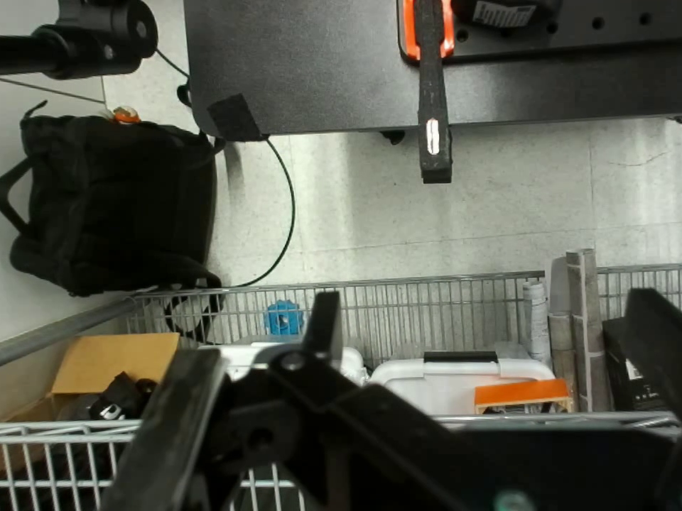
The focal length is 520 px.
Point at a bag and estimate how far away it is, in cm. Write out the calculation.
Pixel: (113, 236)
Edges: (104, 291), (108, 120)
Apparent size = √((108 - 104)² + (291 - 120)²) = 171 px
Real size ≈ 27.3 cm
Distance from the camera = focal length · real size / apparent size = 520 · 27.3 / 171 = 83.0 cm
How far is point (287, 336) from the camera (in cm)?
109.1
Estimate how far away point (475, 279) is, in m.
1.012
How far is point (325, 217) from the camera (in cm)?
113.8
